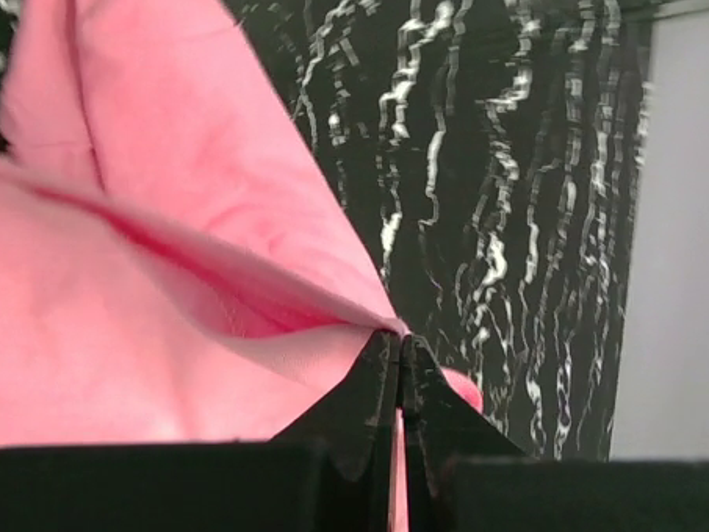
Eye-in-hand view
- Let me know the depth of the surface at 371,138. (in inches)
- around 15.7 inches
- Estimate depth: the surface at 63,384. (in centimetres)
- around 27.0 centimetres
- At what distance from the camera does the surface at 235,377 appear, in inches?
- around 12.2 inches
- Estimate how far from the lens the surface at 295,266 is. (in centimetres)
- around 35.4 centimetres
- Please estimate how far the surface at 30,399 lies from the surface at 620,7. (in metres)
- around 0.627 metres
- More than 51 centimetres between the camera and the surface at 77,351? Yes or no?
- no
